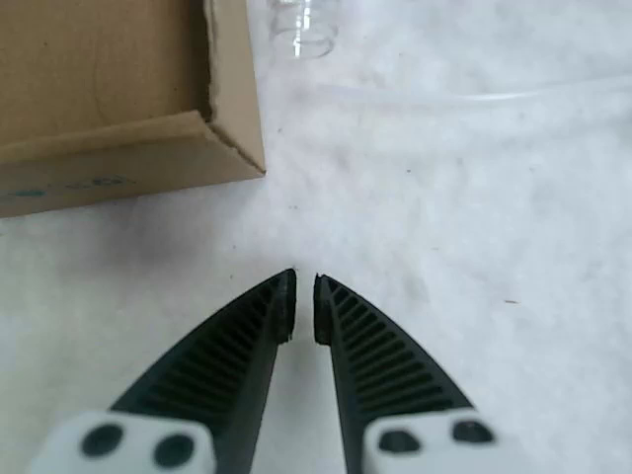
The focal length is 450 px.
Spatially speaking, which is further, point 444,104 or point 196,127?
point 444,104

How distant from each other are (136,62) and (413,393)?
14.0cm

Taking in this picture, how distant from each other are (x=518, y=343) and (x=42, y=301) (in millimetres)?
177

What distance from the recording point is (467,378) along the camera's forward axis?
0.16 m

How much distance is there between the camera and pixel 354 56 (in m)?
0.16

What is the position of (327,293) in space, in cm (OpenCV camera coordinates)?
(0.5, 1.8, 12.9)

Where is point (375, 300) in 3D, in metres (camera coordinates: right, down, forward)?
(0.023, 0.025, 0.161)

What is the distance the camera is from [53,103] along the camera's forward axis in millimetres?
161

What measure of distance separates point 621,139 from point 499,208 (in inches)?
1.84

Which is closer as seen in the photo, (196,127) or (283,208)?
(196,127)

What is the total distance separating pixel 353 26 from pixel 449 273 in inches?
3.76

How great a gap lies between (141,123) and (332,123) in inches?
3.25

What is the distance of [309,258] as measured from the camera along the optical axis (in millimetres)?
165

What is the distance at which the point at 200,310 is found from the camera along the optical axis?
0.17 m

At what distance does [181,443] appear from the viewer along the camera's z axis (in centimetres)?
7.5

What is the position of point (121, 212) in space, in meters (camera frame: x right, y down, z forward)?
(-0.073, -0.007, 0.174)

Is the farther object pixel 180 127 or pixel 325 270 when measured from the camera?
pixel 325 270

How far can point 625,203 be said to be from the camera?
0.493 ft

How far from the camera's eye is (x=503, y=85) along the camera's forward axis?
15.7 centimetres

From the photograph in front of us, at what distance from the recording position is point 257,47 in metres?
0.17

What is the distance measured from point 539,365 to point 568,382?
1.1cm
